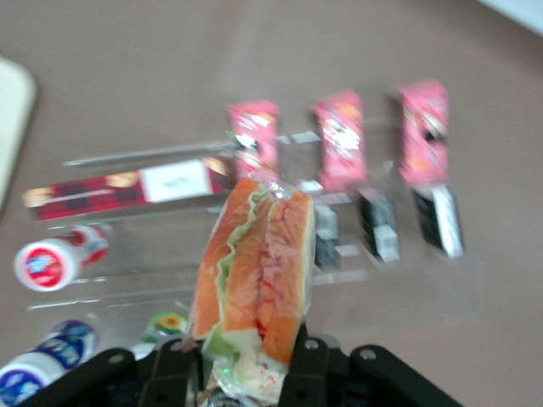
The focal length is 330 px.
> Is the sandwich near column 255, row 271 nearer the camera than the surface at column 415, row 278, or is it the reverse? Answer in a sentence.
The sandwich near column 255, row 271 sits closer.
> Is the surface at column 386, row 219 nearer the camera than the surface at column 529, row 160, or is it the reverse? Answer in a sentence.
The surface at column 386, row 219 sits closer.
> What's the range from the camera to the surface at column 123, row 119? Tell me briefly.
About 484 mm from the camera.
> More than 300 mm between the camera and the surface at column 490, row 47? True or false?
true
